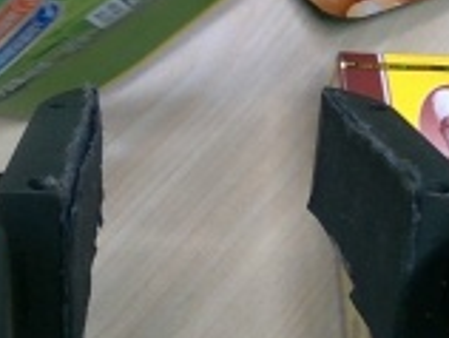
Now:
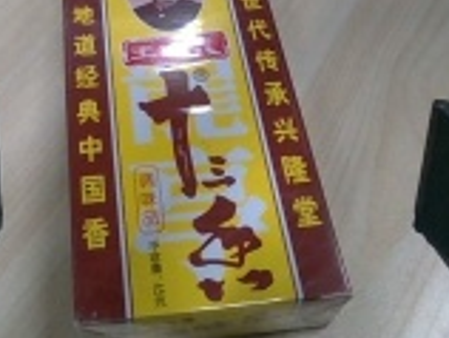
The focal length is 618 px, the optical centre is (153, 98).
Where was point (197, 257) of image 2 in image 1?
out of view
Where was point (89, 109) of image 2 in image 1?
hidden
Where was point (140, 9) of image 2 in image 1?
hidden
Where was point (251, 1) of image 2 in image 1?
out of view
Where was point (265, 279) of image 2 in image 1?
out of view
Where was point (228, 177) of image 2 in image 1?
out of view
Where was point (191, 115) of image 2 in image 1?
out of view
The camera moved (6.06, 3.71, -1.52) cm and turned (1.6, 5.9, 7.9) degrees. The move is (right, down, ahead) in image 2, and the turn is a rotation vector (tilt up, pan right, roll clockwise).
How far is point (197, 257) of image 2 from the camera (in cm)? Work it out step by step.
In image 1: out of view, so can't triangulate
Depth ≈ 13.2 cm
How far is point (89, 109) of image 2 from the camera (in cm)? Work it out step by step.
In image 1: hidden, so can't triangulate
Depth ≈ 15.4 cm
